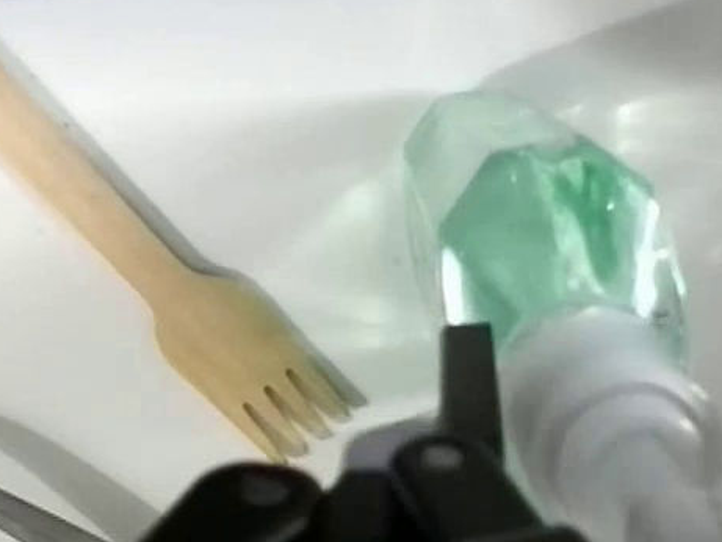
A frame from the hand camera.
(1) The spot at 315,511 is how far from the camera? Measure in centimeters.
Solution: about 11.7 centimeters
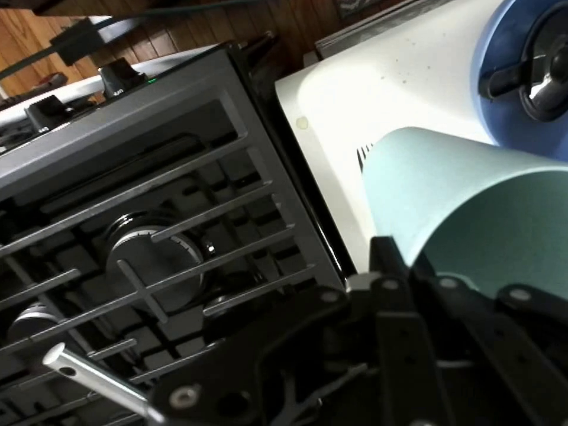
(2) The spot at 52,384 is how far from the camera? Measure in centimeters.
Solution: about 57.4 centimeters
